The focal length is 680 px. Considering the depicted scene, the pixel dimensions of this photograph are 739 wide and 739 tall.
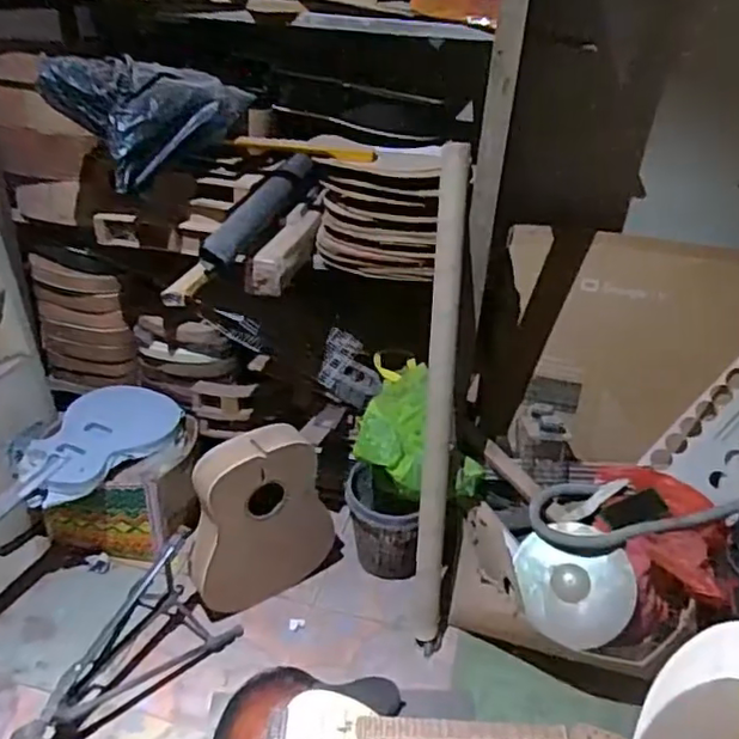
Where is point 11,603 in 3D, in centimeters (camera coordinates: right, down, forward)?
(-96.5, 63.0, 184.5)

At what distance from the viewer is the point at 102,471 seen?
1.746 meters

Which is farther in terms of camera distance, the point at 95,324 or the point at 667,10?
the point at 95,324

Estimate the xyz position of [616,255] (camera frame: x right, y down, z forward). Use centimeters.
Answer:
(70.4, -32.5, 195.1)

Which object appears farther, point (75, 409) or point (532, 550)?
point (75, 409)

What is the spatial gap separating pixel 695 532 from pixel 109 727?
1475 mm

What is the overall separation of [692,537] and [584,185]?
0.985m

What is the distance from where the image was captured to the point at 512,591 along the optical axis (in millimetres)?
1668

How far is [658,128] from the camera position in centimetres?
185.2

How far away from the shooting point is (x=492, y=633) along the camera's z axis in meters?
1.668

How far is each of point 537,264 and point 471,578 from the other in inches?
35.35

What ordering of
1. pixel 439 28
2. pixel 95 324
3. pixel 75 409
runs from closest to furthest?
pixel 439 28 → pixel 75 409 → pixel 95 324

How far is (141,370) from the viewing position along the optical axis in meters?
2.086

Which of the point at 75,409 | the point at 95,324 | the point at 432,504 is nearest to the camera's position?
the point at 432,504

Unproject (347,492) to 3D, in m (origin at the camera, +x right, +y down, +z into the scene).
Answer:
(-0.061, 0.336, 1.874)

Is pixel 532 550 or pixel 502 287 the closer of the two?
pixel 532 550

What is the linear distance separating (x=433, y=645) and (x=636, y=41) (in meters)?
1.628

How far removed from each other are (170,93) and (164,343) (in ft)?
2.554

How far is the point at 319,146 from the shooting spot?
166.0cm

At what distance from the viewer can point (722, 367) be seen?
1914mm

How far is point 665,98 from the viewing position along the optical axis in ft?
5.963

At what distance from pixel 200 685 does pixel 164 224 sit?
1132 millimetres

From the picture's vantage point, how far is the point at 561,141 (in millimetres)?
1897
